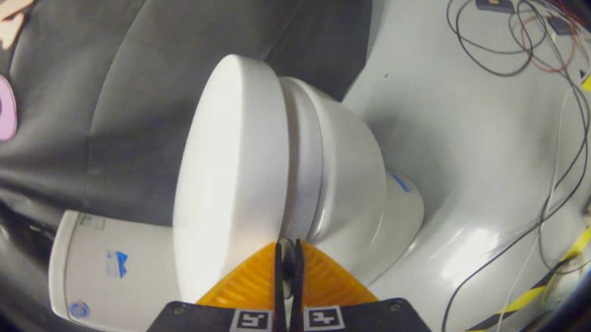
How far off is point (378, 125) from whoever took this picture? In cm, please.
49.2 cm
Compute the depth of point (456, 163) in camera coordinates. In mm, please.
337 mm
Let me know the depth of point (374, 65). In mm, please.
537 mm
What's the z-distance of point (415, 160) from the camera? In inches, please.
15.9 in
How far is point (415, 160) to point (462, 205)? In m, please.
0.135 m
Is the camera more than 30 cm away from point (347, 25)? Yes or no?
yes
